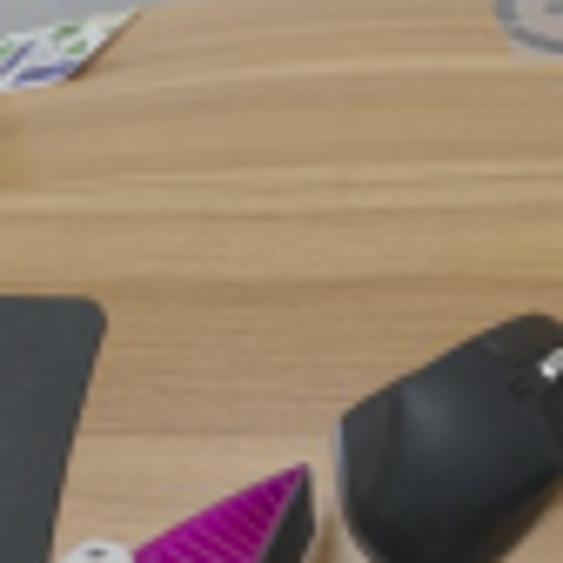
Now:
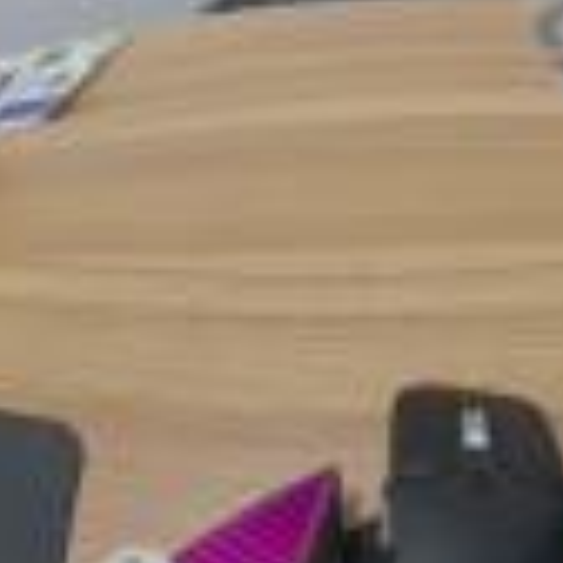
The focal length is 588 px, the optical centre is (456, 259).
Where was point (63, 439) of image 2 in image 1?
[87, 310]
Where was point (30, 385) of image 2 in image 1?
[58, 275]
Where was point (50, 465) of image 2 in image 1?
[74, 334]
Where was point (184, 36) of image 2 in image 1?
[188, 13]
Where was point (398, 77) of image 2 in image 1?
[375, 43]
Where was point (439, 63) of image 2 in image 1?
[409, 33]
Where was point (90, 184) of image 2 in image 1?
[111, 126]
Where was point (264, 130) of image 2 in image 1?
[262, 83]
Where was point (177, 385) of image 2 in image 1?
[189, 264]
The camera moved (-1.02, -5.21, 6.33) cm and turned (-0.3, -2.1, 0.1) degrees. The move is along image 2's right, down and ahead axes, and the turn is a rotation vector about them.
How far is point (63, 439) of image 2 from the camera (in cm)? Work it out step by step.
In image 1: (87, 310)
Lens distortion: too large to triangulate
Depth by eye ~ 20.2 cm
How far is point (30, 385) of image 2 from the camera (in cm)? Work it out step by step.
In image 1: (58, 275)
Lens distortion: too large to triangulate
Depth by eye ~ 22.0 cm
